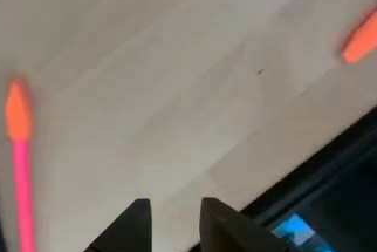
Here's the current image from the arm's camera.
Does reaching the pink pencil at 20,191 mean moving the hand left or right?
Left.
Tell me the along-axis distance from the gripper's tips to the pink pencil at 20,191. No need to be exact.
7cm.
